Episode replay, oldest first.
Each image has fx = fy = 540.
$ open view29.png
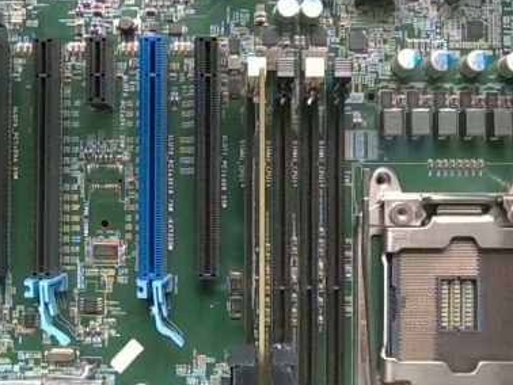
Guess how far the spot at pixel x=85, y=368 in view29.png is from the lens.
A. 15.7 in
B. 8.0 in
B
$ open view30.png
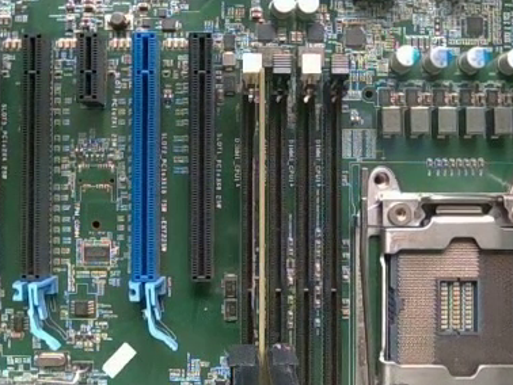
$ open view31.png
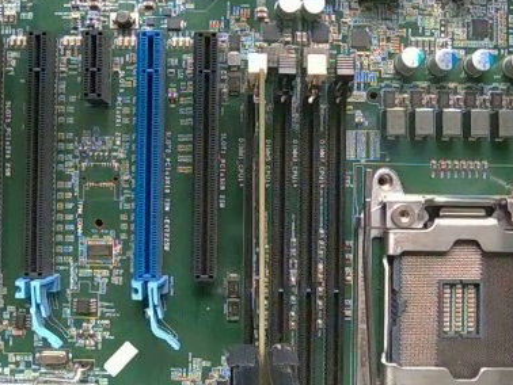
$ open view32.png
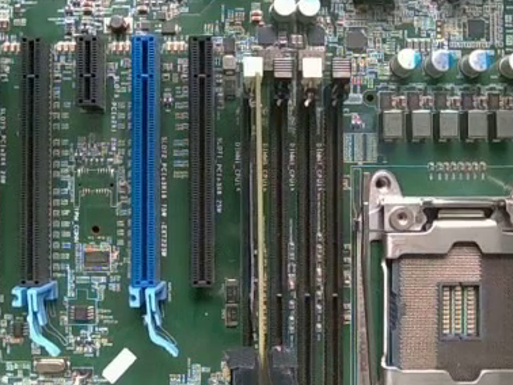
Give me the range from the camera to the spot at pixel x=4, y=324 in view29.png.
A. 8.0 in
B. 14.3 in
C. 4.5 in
A
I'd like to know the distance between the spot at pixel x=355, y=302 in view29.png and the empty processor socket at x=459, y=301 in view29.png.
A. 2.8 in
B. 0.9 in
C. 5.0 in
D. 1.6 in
D
